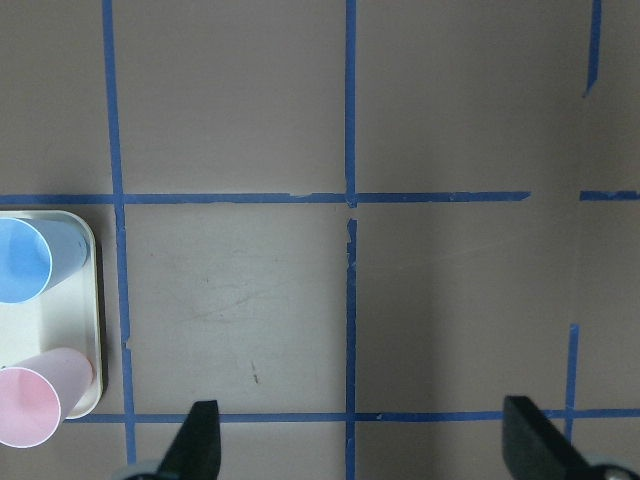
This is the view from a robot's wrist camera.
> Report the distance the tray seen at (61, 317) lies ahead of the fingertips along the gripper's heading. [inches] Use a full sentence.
Along the gripper's pointing direction, the tray lies ahead of the fingertips by 12.8 inches.
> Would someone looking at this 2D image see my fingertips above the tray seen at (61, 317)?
No.
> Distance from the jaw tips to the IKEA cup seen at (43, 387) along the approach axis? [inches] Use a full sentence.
Moving straight along its axis, the tool tip reaches the level of the IKEA cup seen at (43, 387) after 11.0 inches.
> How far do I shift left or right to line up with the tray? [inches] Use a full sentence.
The left-right offset of the tray with respect to the end effector is 11.4 inches left.
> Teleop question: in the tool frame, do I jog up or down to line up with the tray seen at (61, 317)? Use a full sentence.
For pointing at the tray seen at (61, 317), the required vertical shift in the tool frame is down.
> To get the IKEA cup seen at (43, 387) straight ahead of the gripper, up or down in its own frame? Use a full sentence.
In the gripper's frame, pointing straight at the IKEA cup seen at (43, 387) requires the gripper to move down.
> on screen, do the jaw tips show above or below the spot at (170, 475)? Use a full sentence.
In the picture, the jaw tips are above the spot at (170, 475).
